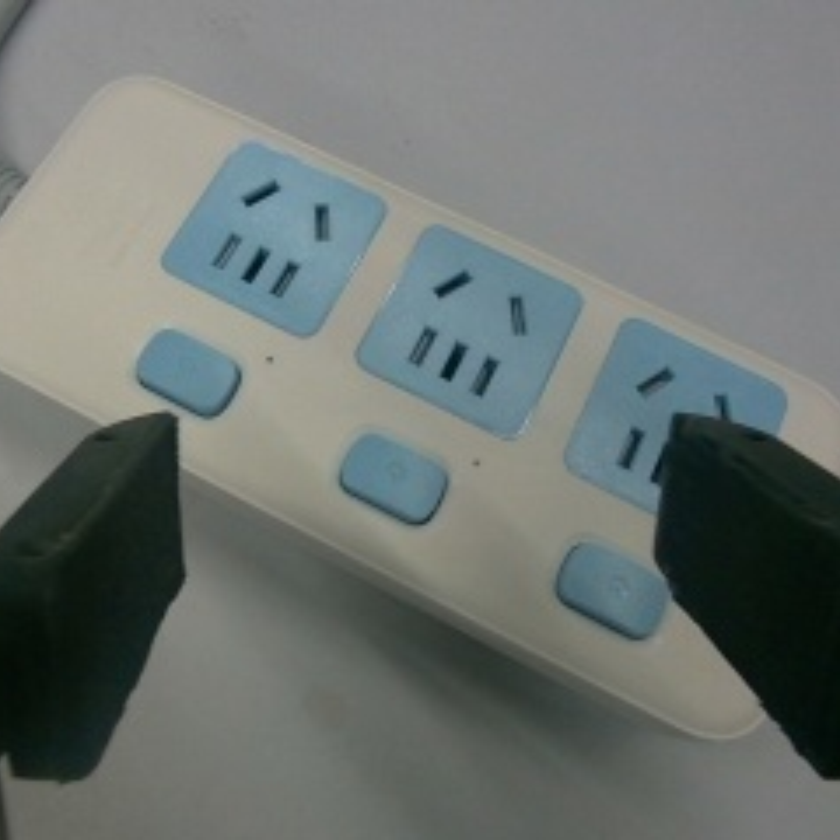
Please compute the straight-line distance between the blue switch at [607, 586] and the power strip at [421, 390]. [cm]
Straight line: 4.6 centimetres.
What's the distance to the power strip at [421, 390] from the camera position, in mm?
139 millimetres, roughly.
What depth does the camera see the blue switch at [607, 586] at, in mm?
128 millimetres from the camera.
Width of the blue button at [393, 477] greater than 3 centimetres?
no
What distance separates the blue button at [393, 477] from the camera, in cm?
Looks like 13.3 centimetres.
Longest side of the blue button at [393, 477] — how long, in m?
Looks like 0.018 metres.
